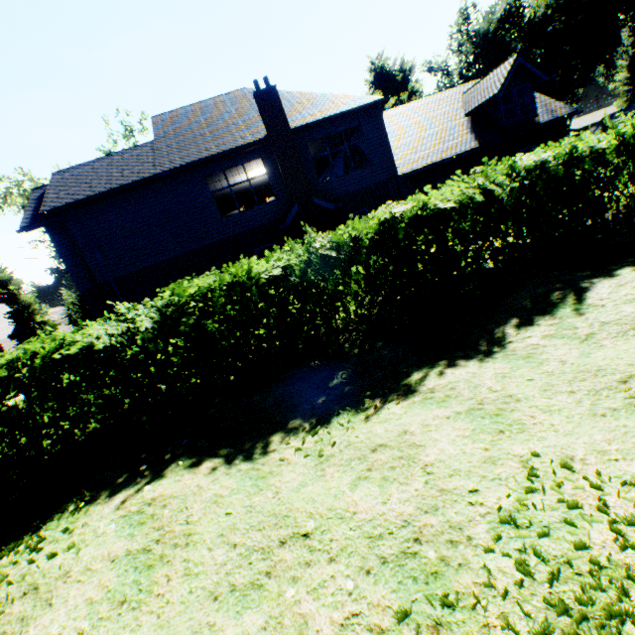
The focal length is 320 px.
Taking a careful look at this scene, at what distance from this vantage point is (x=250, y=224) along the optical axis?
1516 cm

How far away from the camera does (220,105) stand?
17.4 metres

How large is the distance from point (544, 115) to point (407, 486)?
21.8 metres

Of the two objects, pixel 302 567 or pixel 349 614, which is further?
pixel 302 567

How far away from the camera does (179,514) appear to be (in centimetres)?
375

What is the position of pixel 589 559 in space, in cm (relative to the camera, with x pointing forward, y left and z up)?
(204, -175, -155)

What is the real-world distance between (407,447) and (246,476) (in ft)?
6.93

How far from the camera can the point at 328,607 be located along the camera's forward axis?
2391mm

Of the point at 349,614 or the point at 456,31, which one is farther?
the point at 456,31

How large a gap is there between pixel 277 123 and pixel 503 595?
16.1m

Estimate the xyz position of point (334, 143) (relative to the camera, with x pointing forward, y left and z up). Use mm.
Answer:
(18844, -1031, 10335)

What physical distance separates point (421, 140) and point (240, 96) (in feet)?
34.0

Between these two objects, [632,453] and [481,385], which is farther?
[481,385]

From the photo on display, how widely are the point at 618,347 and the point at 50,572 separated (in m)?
7.22

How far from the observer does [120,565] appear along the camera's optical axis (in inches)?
130

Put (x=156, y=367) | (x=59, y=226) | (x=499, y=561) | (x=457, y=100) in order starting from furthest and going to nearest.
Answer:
(x=457, y=100) > (x=59, y=226) > (x=156, y=367) > (x=499, y=561)

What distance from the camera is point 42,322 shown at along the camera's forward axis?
4716 cm

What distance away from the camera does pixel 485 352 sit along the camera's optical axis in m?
4.98

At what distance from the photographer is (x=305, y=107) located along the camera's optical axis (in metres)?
15.6

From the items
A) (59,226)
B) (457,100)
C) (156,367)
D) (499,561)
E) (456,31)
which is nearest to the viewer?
(499,561)

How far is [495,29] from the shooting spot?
1866 inches

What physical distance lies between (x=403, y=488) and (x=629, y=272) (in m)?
5.41

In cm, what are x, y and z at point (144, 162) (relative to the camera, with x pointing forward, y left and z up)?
(1471, 802, 719)
